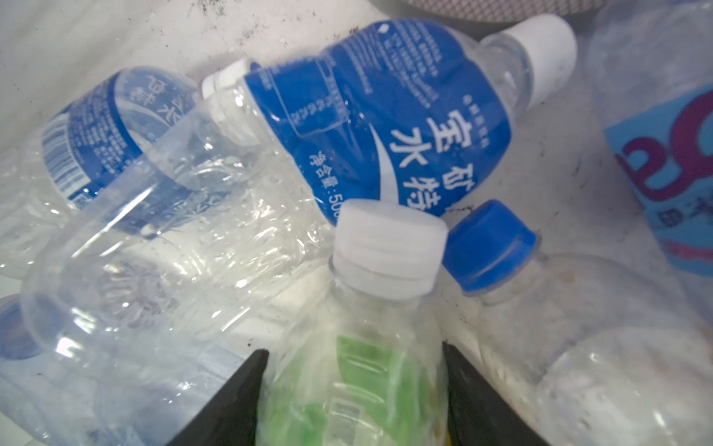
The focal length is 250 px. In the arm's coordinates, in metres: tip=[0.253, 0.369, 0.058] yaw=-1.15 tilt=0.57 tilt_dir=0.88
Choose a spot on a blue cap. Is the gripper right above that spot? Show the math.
Blue cap: pixel (490, 247)
Where the gripper would land: (349, 358)
Error right in the picture ≈ 0.048 m
Error up in the picture ≈ 0.040 m
Picture right, in the arm's axes = (cos(yaw), sin(yaw)) = (cos(-1.15), sin(-1.15)) = (0.408, -0.913)
Picture up, in the arm's axes = (-sin(yaw), cos(yaw)) = (0.913, 0.408)
Move = error right * picture right + error up * picture up = 0.048 * (0.408, -0.913) + 0.040 * (0.913, 0.408) = (0.056, -0.028) m
New position = tip + move = (0.253, 0.369) + (0.056, -0.028) = (0.309, 0.341) m
Length of the move = sqrt(0.056^2 + (-0.028)^2) = 0.063 m
Lined up (within 0.02 m)? 0.063 >= 0.02, so no
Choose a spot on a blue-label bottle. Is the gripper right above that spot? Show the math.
Blue-label bottle: pixel (385, 127)
Where the gripper would land: (349, 358)
Error right in the picture ≈ 0.017 m
Error up in the picture ≈ 0.074 m
Picture right, in the arm's axes = (cos(yaw), sin(yaw)) = (cos(-1.15), sin(-1.15)) = (0.408, -0.913)
Picture up, in the arm's axes = (-sin(yaw), cos(yaw)) = (0.913, 0.408)
Move = error right * picture right + error up * picture up = 0.017 * (0.408, -0.913) + 0.074 * (0.913, 0.408) = (0.074, 0.015) m
New position = tip + move = (0.253, 0.369) + (0.074, 0.015) = (0.327, 0.384) m
Length of the move = sqrt(0.074^2 + 0.015^2) = 0.076 m
Lined up (within 0.02 m)? 0.076 >= 0.02, so no
